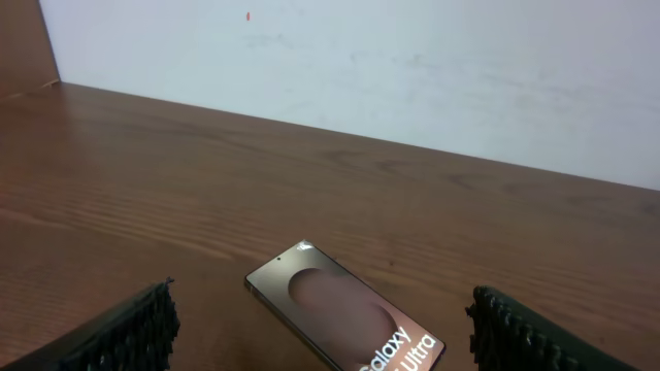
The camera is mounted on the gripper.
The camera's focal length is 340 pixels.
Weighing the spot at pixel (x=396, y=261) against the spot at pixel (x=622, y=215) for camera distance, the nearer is the spot at pixel (x=396, y=261).
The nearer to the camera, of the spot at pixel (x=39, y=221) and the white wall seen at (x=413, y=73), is the spot at pixel (x=39, y=221).
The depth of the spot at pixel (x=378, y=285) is 32.3 centimeters.
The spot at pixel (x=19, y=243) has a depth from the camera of 29.8 centimeters.
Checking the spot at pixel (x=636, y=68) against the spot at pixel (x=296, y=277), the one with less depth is the spot at pixel (x=296, y=277).
